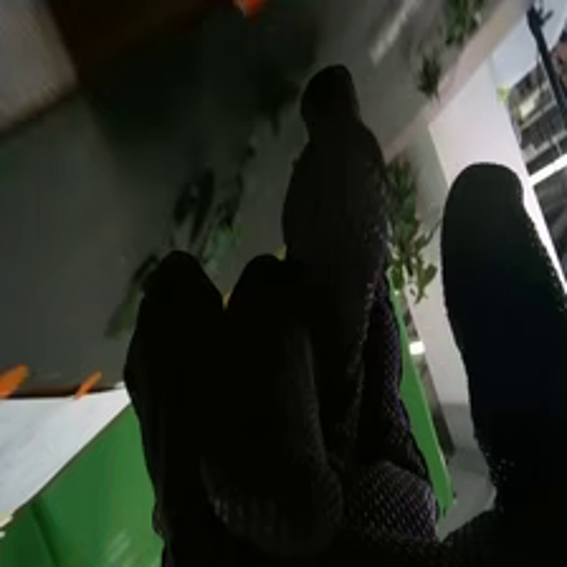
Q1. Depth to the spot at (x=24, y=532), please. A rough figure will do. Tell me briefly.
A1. Relative to the camera, the spot at (x=24, y=532) sits at a depth of 110 centimeters.

